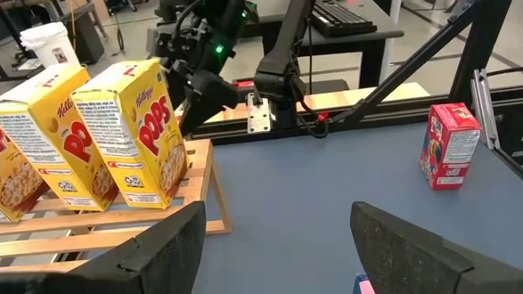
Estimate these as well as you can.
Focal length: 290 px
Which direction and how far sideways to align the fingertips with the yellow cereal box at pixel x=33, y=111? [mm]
174 mm left.
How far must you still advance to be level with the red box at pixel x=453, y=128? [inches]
Approx. 11.4 in.
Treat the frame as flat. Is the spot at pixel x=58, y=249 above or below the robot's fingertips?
Below.
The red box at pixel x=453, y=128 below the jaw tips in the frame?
No.
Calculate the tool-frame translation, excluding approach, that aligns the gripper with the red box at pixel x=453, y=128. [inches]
10.4 in right and 1.3 in down.
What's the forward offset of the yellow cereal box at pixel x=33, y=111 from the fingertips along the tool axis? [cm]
Approx. 11.5 cm.
